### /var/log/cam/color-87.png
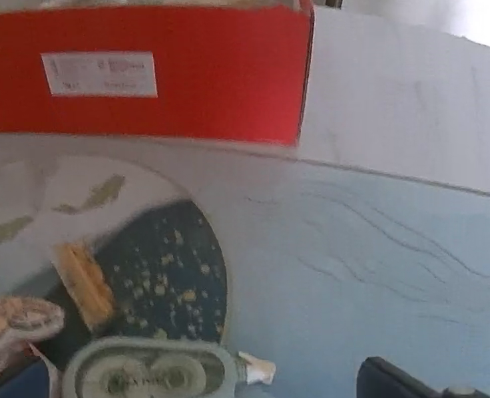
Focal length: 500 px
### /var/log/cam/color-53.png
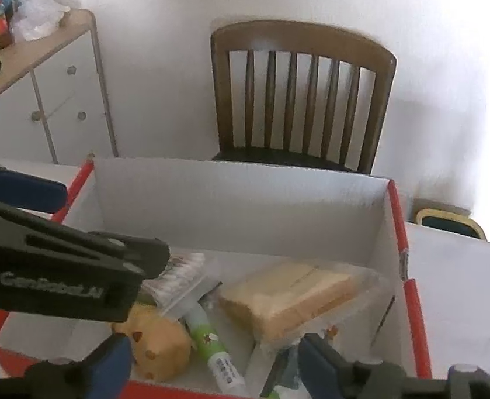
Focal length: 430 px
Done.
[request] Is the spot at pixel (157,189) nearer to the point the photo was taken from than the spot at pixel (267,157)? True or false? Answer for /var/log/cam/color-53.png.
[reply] True
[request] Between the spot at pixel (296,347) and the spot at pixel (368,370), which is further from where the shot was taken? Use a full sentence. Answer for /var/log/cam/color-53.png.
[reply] Of the spot at pixel (368,370) and the spot at pixel (296,347), the one sitting further away is the spot at pixel (296,347).
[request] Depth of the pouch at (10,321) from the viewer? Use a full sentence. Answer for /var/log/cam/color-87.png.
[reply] The range from the camera to the pouch at (10,321) is 20.1 cm.
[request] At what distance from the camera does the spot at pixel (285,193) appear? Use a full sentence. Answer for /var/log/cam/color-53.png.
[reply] The range from the camera to the spot at pixel (285,193) is 37.7 cm.
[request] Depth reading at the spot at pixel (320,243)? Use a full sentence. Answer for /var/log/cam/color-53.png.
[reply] The camera sees the spot at pixel (320,243) at a depth of 40.8 cm.
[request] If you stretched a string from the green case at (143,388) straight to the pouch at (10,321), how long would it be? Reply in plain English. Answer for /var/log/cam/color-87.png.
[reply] Straight-line distance, the green case at (143,388) to the pouch at (10,321): 6.8 cm.
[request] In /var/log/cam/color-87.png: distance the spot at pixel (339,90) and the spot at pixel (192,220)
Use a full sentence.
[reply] From the spot at pixel (339,90) to the spot at pixel (192,220) it is 19.0 cm.
